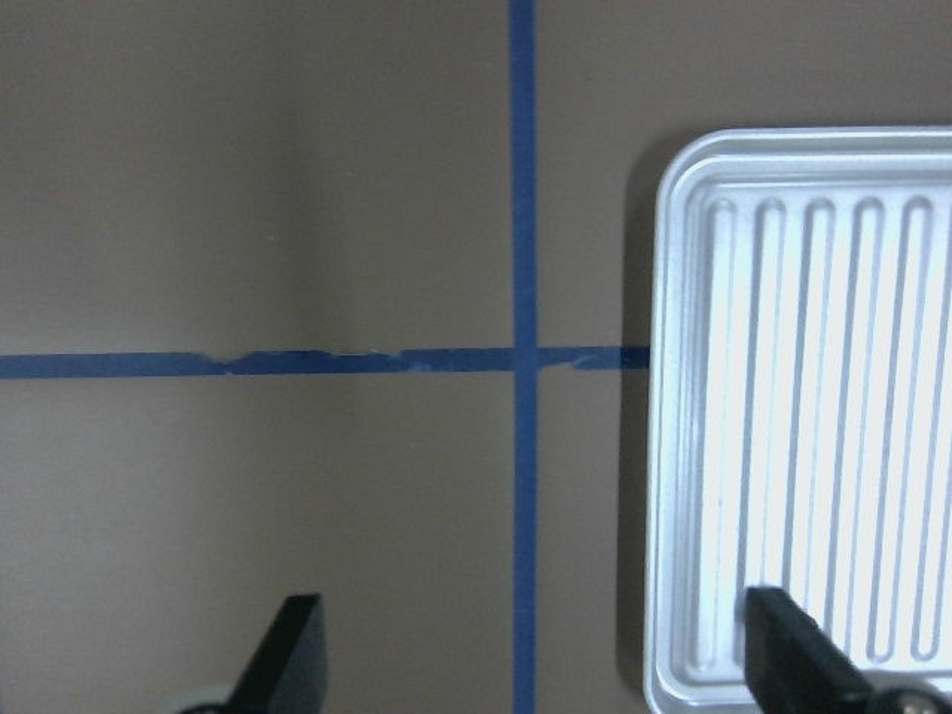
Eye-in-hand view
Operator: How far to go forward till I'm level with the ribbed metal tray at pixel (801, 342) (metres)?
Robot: It's 0.133 metres.
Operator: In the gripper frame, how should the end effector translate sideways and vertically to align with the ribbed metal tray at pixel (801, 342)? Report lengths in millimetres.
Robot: Move the gripper 121 millimetres to the right and 49 millimetres up.
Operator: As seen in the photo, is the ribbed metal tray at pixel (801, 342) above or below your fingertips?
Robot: The ribbed metal tray at pixel (801, 342) appears above the fingertips in the photo.
